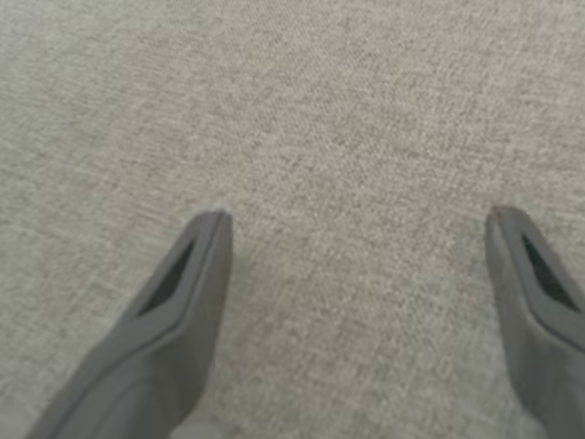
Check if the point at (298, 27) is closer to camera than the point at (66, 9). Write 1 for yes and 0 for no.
1
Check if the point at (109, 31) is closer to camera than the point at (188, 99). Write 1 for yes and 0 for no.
0
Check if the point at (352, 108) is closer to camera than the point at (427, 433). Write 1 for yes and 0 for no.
0
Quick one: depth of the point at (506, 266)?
3.4 inches.
